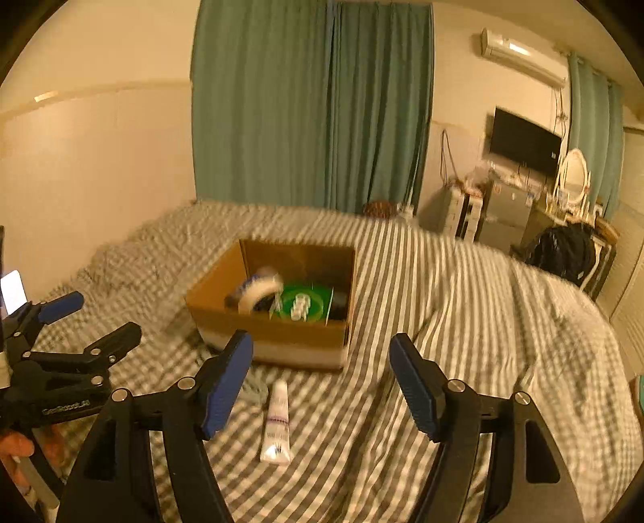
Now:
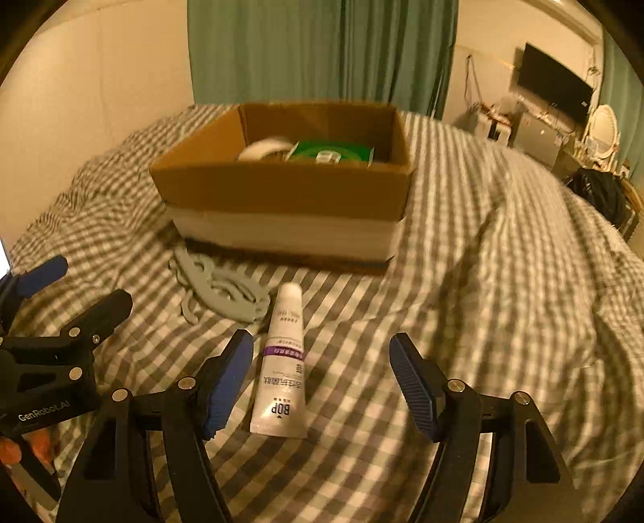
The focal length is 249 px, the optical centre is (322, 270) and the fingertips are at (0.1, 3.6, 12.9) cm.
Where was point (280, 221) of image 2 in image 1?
[273, 346]
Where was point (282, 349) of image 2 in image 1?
[276, 419]
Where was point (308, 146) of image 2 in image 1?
[290, 288]
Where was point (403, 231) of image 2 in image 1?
[356, 342]
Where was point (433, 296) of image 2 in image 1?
[372, 387]
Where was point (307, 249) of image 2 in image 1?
[289, 360]
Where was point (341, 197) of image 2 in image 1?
[309, 338]
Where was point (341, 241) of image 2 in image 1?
[310, 357]
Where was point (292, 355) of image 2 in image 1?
[282, 422]
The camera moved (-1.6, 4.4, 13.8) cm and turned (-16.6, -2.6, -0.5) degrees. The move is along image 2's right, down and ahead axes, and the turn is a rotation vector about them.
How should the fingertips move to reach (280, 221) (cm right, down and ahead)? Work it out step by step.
Match in image 1: (273, 346)
Lens distortion: too large to triangulate
Depth ~ 18.7 cm
Right of the camera = (x - centre x) * depth / focal length = (280 - 322) * 18.7 / 249 = -3.2 cm
Down from the camera = (y - centre y) * depth / focal length = (221 - 270) * 18.7 / 249 = -3.7 cm
Offset = (right, down, depth) - fingertips = (-3.2, -3.7, 18.7) - (0.1, 3.6, 12.9) = (-3.3, -7.3, 5.8) cm
Is that point where the fingertips would close? no
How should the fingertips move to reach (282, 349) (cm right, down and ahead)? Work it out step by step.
Match in image 1: (276, 419)
Lens distortion: too large to triangulate
Depth ~ 15.6 cm
Right of the camera ~ -2.6 cm
Down from the camera ~ 5.2 cm
Offset = (right, down, depth) - fingertips = (-2.6, 5.2, 15.6) - (0.1, 3.6, 12.9) = (-2.7, 1.6, 2.7) cm
Is that point where the fingertips would close? no
